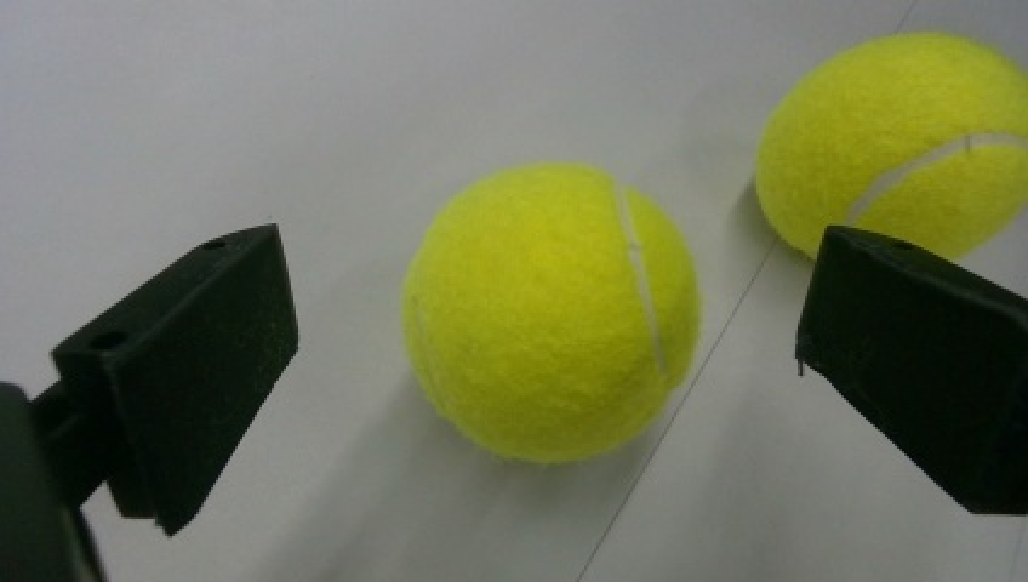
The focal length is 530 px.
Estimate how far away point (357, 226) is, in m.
0.166
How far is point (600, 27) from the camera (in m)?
0.218
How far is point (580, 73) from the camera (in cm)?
20.5
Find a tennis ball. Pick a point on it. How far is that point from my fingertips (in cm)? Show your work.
Where the fingertips would meet: pixel (536, 268), depth ≈ 10.8 cm
Tennis ball: pixel (551, 299), depth ≈ 9.2 cm
Forward = object depth - fingertip depth = 9.2 - 10.8 = -1.6 cm
Right of the fingertips ≈ 0.2 cm
Down from the fingertips ≈ 0.6 cm
Total distance = √(forward² + right² + down²) = √((-1.6)² + 0.2² + 0.6²) = 1.7 cm
